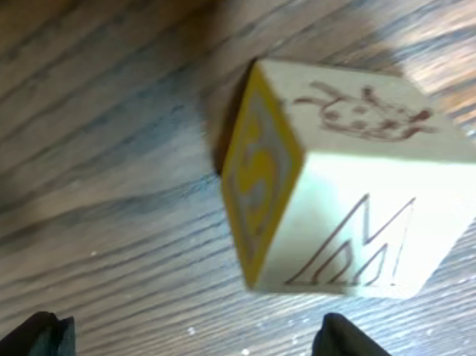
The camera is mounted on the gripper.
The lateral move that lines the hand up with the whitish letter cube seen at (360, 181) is 1.0 inches right.
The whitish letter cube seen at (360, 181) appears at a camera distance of 2.5 inches.
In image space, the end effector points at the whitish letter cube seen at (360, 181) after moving up.
